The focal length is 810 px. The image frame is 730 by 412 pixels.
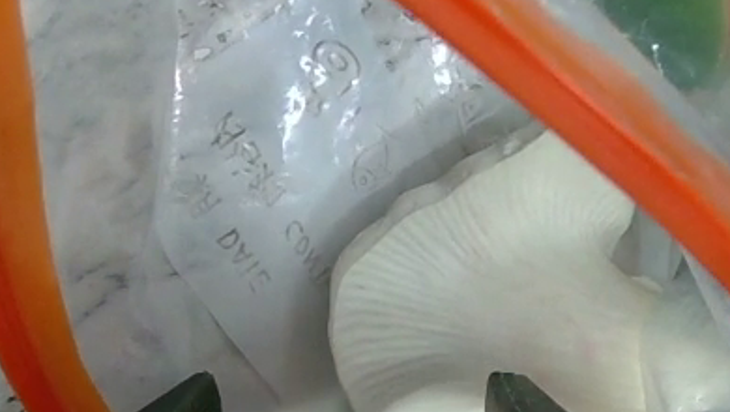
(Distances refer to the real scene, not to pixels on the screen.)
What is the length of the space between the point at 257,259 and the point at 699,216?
0.076 m

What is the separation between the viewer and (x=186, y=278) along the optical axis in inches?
5.66

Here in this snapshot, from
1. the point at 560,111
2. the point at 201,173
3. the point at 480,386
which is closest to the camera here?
the point at 560,111

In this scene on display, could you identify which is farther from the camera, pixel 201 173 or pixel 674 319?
pixel 674 319

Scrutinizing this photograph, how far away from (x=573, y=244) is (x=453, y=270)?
0.080 ft

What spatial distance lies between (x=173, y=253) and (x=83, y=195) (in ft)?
0.059

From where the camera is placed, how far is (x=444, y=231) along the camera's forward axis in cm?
15.4

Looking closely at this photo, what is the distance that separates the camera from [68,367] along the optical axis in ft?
0.446

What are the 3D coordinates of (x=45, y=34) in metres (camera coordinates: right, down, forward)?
(-0.047, -0.025, 0.123)

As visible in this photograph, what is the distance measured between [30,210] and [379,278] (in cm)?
6.1

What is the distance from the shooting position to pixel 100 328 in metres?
0.139

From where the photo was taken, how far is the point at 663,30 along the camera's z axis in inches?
6.26

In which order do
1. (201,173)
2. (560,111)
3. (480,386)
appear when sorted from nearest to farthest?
1. (560,111)
2. (201,173)
3. (480,386)

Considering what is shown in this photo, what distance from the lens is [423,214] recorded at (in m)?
0.153

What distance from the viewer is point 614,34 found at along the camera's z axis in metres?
0.156

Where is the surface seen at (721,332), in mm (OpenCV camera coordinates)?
(72, 25, 159)

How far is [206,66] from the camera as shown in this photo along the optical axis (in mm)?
135

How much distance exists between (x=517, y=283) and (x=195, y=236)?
2.45 inches

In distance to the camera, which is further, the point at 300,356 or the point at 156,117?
the point at 300,356

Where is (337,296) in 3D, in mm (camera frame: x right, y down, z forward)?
(-5, 17, 152)

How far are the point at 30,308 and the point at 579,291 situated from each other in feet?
0.332

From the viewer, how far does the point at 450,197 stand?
0.501ft
